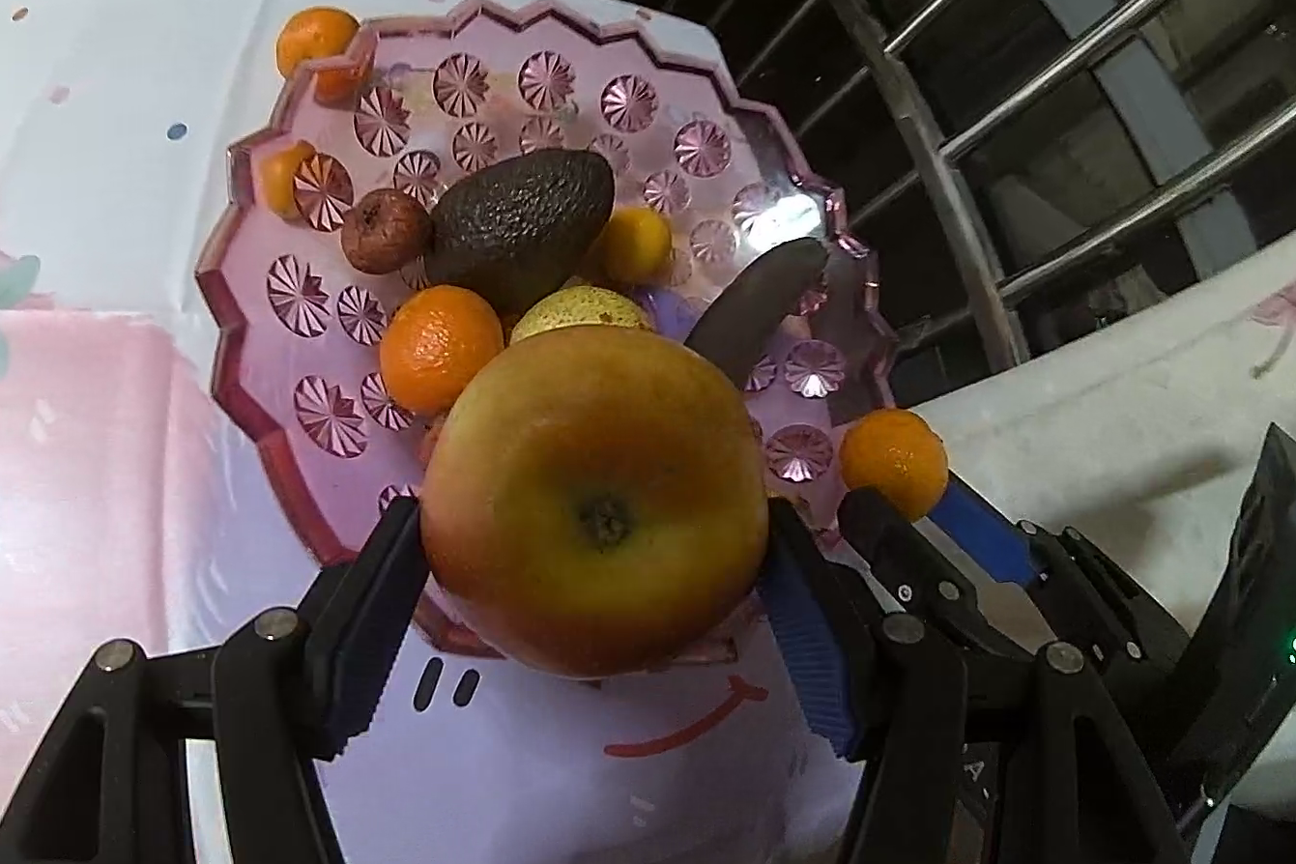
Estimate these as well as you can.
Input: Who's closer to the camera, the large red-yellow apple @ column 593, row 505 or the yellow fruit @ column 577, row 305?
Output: The large red-yellow apple sits closer.
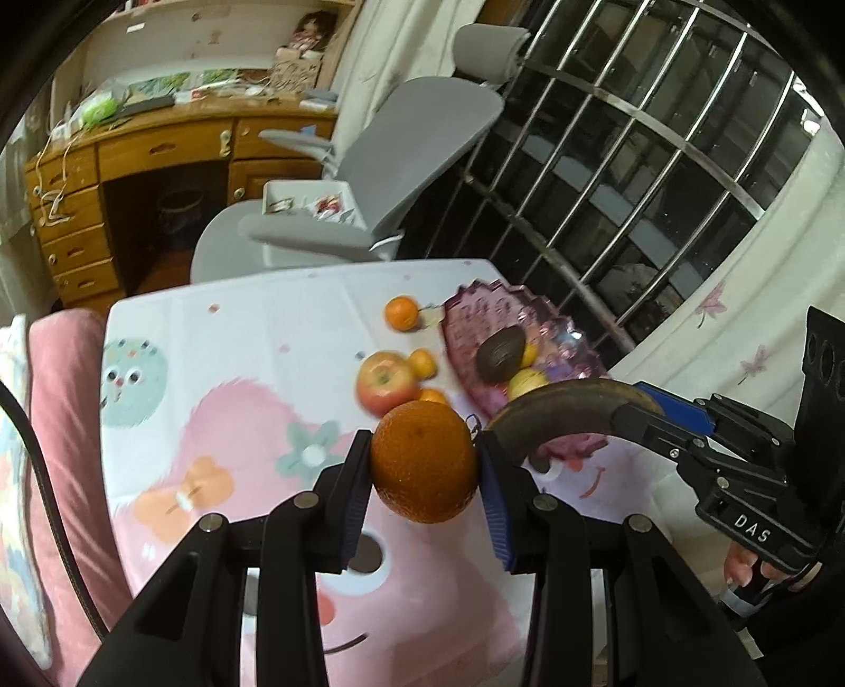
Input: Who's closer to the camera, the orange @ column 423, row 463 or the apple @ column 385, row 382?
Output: The orange sits closer.
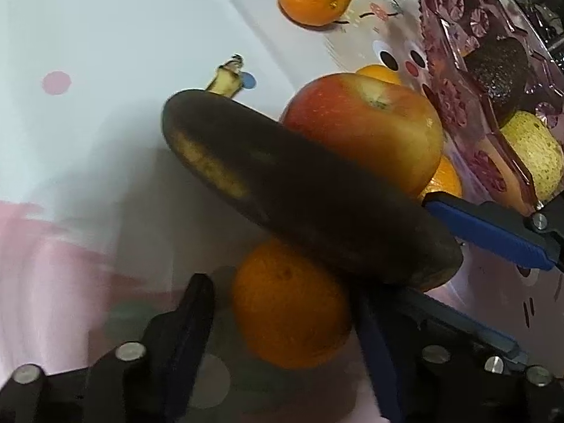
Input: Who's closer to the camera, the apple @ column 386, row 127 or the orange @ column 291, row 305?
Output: The orange sits closer.
